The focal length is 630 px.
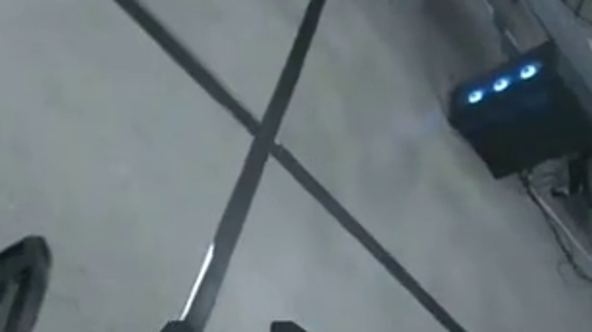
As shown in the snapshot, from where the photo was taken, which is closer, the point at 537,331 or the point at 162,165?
the point at 162,165

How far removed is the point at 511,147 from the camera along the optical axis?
3174 millimetres

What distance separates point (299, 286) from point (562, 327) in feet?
6.175

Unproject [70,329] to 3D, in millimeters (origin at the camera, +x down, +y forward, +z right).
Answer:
(344, 1246, -476)

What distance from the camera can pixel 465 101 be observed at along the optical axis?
10.249 ft

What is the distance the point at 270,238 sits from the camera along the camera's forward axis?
1850 millimetres

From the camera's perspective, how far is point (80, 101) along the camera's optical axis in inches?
58.91

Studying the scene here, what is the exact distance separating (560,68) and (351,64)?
92.0 cm

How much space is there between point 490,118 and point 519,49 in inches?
24.14

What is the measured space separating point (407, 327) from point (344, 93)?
0.887m

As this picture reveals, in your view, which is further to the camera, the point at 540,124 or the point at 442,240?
the point at 540,124

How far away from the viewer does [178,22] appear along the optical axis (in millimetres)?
1894

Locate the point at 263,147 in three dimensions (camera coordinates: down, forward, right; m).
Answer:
(-0.054, 1.985, -0.109)

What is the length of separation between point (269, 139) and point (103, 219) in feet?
2.391

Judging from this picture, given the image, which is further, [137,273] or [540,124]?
[540,124]

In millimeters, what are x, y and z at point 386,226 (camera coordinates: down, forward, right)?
(225, 2363, 315)

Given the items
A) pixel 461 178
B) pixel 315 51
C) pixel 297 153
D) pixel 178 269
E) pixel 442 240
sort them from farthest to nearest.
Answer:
pixel 461 178 > pixel 442 240 > pixel 315 51 > pixel 297 153 > pixel 178 269

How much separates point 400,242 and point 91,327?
137.3 cm

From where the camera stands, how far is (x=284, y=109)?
214.0 cm

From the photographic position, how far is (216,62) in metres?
1.962

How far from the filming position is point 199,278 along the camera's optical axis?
1.579 metres

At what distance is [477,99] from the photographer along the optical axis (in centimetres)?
307.6

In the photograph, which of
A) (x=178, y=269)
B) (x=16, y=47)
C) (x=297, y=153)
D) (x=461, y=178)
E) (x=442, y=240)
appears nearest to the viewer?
(x=16, y=47)
